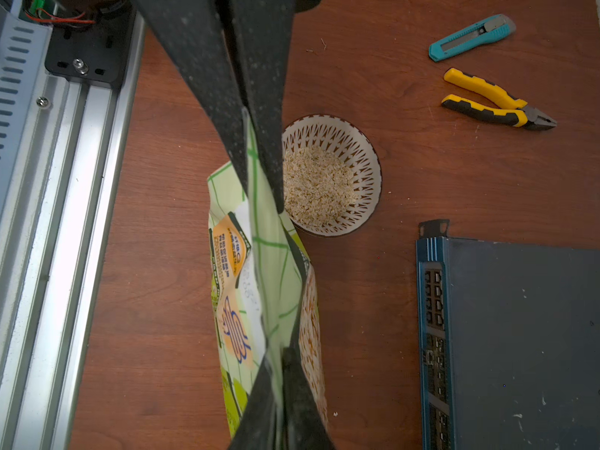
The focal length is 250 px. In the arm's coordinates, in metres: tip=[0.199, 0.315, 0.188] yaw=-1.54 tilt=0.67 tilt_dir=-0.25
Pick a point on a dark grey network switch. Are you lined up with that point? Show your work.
Dark grey network switch: pixel (539, 331)
Spot straight below the gripper: (247, 303)
Error right in the image ~ 0.317 m
Error up in the image ~ -0.028 m
Image right, in the arm's axes = (cos(yaw), sin(yaw)) = (cos(-1.54), sin(-1.54)) = (0.031, -1.000)
Image up, in the arm's axes = (-sin(yaw), cos(yaw)) = (1.000, 0.031)
Move = error right * image right + error up * image up = 0.317 * (0.031, -1.000) + (-0.028) * (1.000, 0.031) = (-0.018, -0.318) m
New position = tip + move = (0.199, 0.315) + (-0.018, -0.318) = (0.181, -0.003) m
Length of the move = sqrt((-0.018)**2 + (-0.318)**2) = 0.319 m
Lined up (within 0.02 m)? 0.319 >= 0.02, so no
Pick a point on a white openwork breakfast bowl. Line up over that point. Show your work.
White openwork breakfast bowl: pixel (364, 155)
Spot straight below the gripper: (247, 303)
Error right in the image ~ 0.112 m
Error up in the image ~ 0.143 m
Image right, in the arm's axes = (cos(yaw), sin(yaw)) = (cos(-1.54), sin(-1.54)) = (0.031, -1.000)
Image up, in the arm's axes = (-sin(yaw), cos(yaw)) = (1.000, 0.031)
Move = error right * image right + error up * image up = 0.112 * (0.031, -1.000) + 0.143 * (1.000, 0.031) = (0.146, -0.108) m
New position = tip + move = (0.199, 0.315) + (0.146, -0.108) = (0.345, 0.207) m
Length of the move = sqrt(0.146**2 + (-0.108)**2) = 0.182 m
Lined up to begin with (within 0.02 m)? 0.182 >= 0.02, so no
